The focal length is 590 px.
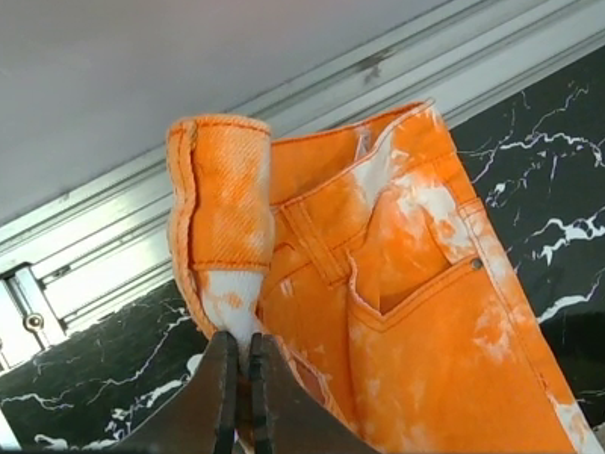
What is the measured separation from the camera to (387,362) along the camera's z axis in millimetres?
350

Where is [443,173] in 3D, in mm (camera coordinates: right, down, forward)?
(90, -34, 388)

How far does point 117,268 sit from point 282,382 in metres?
0.31

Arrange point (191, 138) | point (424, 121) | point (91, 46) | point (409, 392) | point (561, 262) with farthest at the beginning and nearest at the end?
point (561, 262) → point (424, 121) → point (409, 392) → point (91, 46) → point (191, 138)

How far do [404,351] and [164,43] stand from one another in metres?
0.22

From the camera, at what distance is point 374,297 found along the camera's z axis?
0.36 meters

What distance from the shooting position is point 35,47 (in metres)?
0.22

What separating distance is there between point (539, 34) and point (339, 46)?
15.0 cm

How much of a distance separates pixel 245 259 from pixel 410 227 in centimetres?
24.3

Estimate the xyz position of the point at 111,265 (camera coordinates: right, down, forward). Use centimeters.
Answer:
(-12.8, 2.6, 38.5)

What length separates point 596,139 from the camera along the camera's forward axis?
17.50 inches

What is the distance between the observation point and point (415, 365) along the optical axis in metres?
0.35

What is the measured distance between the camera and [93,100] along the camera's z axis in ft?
0.97

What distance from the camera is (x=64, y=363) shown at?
13.89 inches

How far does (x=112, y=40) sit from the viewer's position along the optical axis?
250mm

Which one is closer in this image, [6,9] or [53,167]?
[6,9]

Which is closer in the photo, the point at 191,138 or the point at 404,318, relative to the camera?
the point at 191,138

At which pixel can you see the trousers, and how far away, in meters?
(424,306), 0.363 meters
